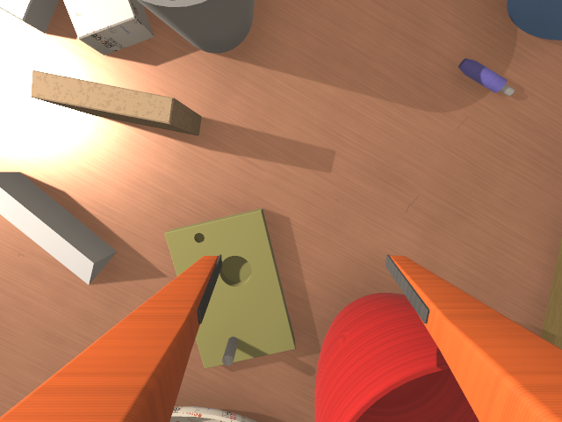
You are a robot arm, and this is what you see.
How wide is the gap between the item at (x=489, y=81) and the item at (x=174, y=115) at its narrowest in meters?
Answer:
0.20
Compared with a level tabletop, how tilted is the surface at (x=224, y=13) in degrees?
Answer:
82
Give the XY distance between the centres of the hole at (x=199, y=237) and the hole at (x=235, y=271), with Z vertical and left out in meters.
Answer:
0.04
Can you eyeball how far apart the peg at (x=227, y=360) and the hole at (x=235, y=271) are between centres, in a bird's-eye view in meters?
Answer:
0.06
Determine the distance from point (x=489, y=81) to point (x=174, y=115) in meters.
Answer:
0.23
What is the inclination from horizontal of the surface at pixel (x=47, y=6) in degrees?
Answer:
90
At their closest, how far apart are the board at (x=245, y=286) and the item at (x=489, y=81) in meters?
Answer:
0.19
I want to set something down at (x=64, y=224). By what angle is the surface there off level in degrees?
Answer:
90
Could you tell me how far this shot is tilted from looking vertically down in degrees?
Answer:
8
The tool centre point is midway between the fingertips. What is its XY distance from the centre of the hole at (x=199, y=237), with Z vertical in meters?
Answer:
0.08
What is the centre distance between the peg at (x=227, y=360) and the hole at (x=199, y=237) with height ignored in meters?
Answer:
0.09
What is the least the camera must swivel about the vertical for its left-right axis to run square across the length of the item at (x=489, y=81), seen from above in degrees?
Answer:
62
